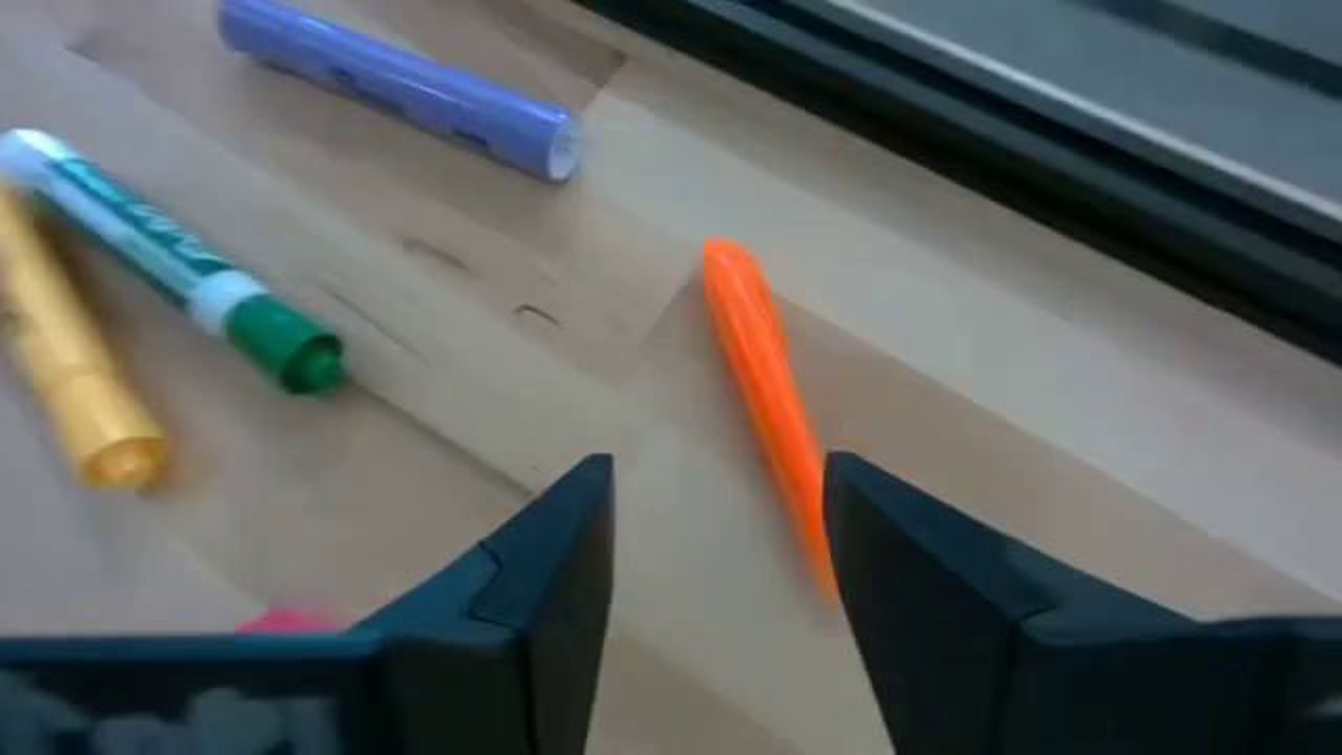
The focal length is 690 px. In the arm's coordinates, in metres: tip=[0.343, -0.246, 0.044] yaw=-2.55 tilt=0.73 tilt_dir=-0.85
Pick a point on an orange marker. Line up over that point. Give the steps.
Orange marker: at (760, 410)
Where the gripper would land: (738, 532)
Error right in the picture ≈ 0.007 m
Error up in the picture ≈ 0.028 m
Picture right, in the arm's axes = (cos(yaw), sin(yaw)) = (cos(-2.55), sin(-2.55)) = (-0.830, -0.558)
Picture up, in the arm's axes = (-sin(yaw), cos(yaw)) = (0.558, -0.830)
Move = error right × picture right + error up × picture up = 0.007 × (-0.830, -0.558) + 0.028 × (0.558, -0.830) = (0.010, -0.027) m
Goal = tip + move = (0.343, -0.246) + (0.010, -0.027) = (0.353, -0.273) m
Length of the move = √(0.010² + (-0.027)²) = 0.029 m
Lined up before moving (within 0.02 m)? 0.029 ≥ 0.02, so no
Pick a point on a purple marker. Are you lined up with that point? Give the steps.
Purple marker: at (399, 84)
Where the gripper would land: (738, 532)
Error right in the picture ≈ -0.087 m
Error up in the picture ≈ 0.118 m
Picture right, in the arm's axes = (cos(yaw), sin(yaw)) = (cos(-2.55), sin(-2.55)) = (-0.830, -0.558)
Picture up, in the arm's axes = (-sin(yaw), cos(yaw)) = (0.558, -0.830)
Move = error right × picture right + error up × picture up = -0.087 × (-0.830, -0.558) + 0.118 × (0.558, -0.830) = (0.138, -0.049) m
Goal = tip + move = (0.343, -0.246) + (0.138, -0.049) = (0.481, -0.295) m
Length of the move = √(0.138² + (-0.049)²) = 0.146 m
Lined up (within 0.02 m)? 0.146 ≥ 0.02, so no
